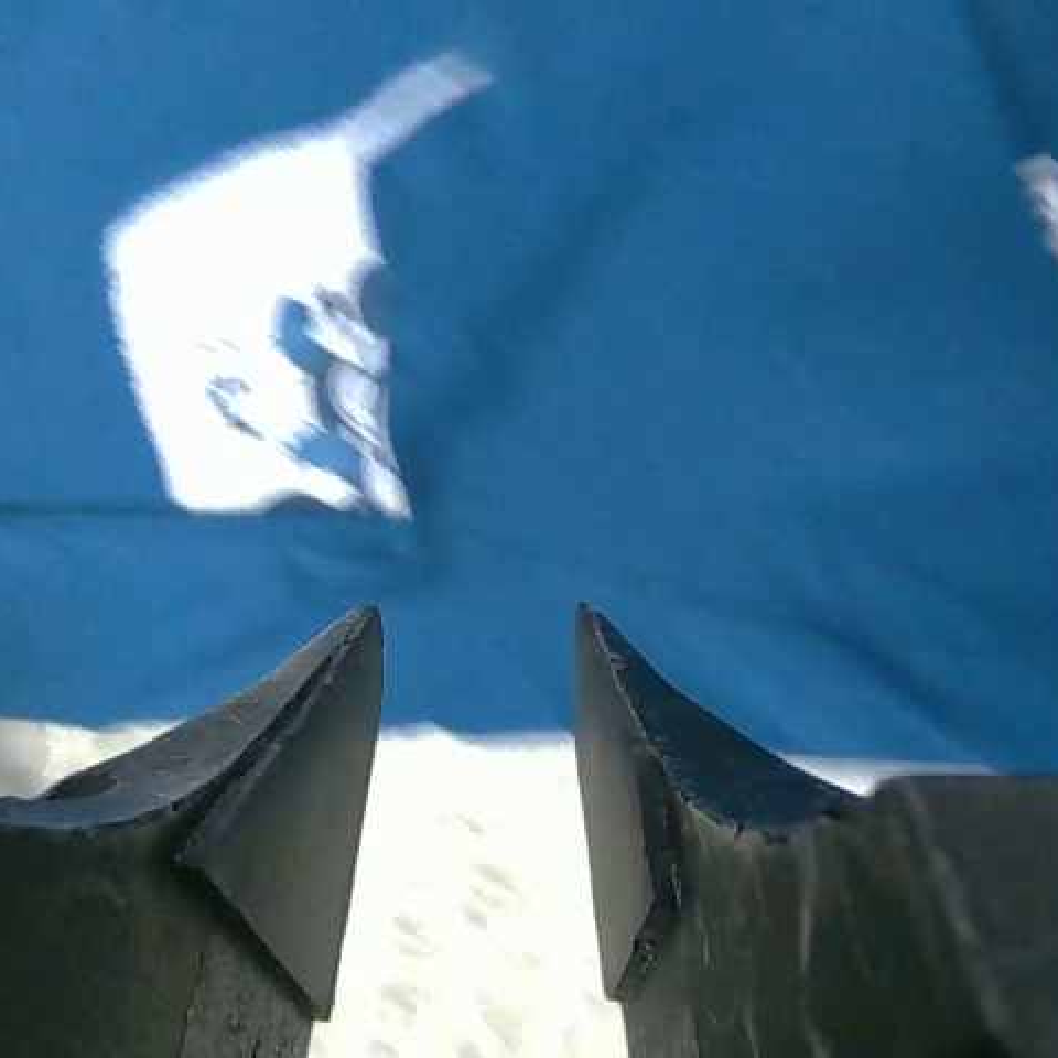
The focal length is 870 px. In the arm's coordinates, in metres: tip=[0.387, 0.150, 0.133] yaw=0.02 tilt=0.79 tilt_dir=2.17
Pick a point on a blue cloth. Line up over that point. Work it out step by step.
Blue cloth: at (759, 373)
Where the gripper would land: (689, 503)
Offset right in the picture: about 0.018 m
Offset up in the picture: about 0.038 m
Picture right, in the arm's axes = (cos(yaw), sin(yaw)) = (cos(0.02), sin(0.02)) = (1.000, 0.020)
Picture up, in the arm's axes = (-sin(yaw), cos(yaw)) = (-0.020, 1.000)
Move = offset right * picture right + offset up * picture up = 0.018 * (1.000, 0.020) + 0.038 * (-0.020, 1.000) = (0.017, 0.038) m
Target = tip + move = (0.387, 0.150) + (0.017, 0.038) = (0.404, 0.188) m
Length of the move = sqrt(0.017^2 + 0.038^2) = 0.042 m
Lined up before moving (within 0.02 m)? 0.042 >= 0.02, so no
